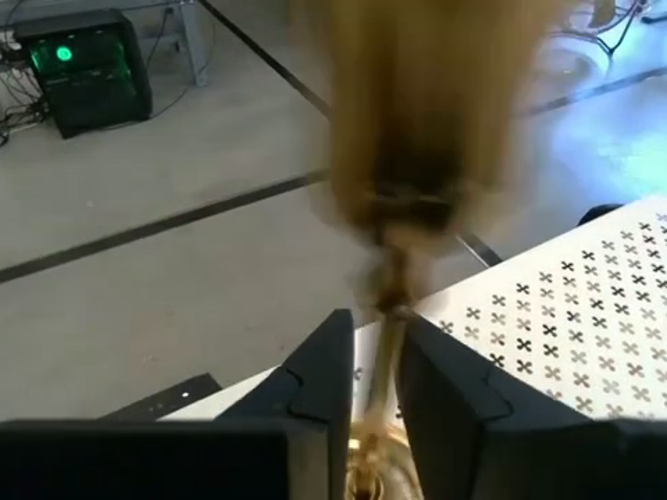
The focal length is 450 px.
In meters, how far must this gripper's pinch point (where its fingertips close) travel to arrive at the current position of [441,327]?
0.11

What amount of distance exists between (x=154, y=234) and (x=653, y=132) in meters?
2.49

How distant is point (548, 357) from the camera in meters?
0.20

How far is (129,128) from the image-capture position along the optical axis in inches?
87.38

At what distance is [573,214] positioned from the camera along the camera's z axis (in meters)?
1.81

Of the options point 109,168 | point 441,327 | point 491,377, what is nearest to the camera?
point 491,377

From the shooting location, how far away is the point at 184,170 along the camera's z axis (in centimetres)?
195.6

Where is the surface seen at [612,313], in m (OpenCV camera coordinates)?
(0.137, 0.031, 0.219)

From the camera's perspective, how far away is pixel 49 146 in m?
2.09

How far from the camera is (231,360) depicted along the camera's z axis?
125.5 cm

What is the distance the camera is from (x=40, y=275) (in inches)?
58.66

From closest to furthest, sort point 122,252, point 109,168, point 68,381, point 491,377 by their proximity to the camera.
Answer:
point 491,377 → point 68,381 → point 122,252 → point 109,168

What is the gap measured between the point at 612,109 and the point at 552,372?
2894 mm

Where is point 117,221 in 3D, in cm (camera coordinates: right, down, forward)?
(-81.8, -10.7, 169.8)

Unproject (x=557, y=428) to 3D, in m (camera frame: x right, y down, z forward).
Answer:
(0.021, 0.017, 0.042)

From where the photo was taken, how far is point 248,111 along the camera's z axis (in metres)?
2.36

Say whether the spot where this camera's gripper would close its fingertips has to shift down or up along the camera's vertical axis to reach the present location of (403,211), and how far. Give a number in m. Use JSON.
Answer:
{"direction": "up", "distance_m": 0.027}

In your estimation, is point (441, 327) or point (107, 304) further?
point (107, 304)

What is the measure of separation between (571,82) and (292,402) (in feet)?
10.65

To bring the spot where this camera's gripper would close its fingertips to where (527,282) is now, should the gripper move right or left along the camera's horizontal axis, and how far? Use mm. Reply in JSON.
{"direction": "right", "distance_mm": 91}

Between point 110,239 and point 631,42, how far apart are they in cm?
372.6

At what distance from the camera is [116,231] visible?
5.439 feet

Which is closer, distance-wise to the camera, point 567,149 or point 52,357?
point 52,357

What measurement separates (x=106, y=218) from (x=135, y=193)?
16.9 centimetres

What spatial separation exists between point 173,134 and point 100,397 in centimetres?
139.4

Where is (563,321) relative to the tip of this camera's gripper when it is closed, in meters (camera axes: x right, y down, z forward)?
(0.101, 0.014, 0.107)
